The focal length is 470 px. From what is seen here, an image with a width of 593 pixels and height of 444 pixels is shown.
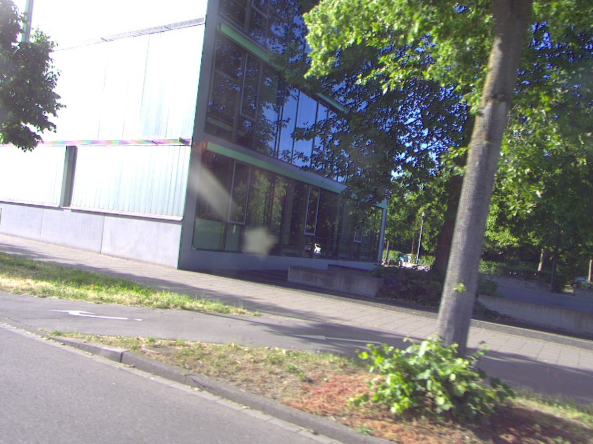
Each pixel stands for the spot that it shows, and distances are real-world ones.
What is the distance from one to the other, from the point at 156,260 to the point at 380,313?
25.8 feet

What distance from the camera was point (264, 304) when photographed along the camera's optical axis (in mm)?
9920

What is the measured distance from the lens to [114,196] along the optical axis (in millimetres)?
16498

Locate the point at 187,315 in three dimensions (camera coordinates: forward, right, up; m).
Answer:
(8.12, -1.87, -1.55)

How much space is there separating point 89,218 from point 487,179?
609 inches

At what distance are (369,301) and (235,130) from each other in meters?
7.64

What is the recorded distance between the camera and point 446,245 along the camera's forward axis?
14991 mm

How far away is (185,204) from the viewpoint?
14.6 metres

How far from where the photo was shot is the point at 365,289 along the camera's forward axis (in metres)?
13.4

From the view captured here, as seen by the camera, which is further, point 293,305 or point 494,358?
point 293,305

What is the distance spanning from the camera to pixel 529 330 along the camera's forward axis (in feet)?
33.8

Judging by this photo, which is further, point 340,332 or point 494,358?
point 340,332

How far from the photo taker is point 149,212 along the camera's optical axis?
50.7ft

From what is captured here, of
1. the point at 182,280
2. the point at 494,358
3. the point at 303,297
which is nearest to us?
the point at 494,358

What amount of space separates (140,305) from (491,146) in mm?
6684

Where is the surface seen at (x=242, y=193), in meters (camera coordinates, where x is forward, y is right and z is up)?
(18.85, -2.12, 1.07)

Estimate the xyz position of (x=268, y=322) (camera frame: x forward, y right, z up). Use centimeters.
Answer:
(815, -49, -168)

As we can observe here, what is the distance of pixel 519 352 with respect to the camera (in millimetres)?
7753

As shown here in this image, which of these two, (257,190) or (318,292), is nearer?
(318,292)

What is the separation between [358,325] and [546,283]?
2677cm

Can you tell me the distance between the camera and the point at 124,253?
1581 cm

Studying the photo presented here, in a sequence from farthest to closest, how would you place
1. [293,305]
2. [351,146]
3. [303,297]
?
[351,146]
[303,297]
[293,305]

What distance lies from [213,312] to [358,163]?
7690mm
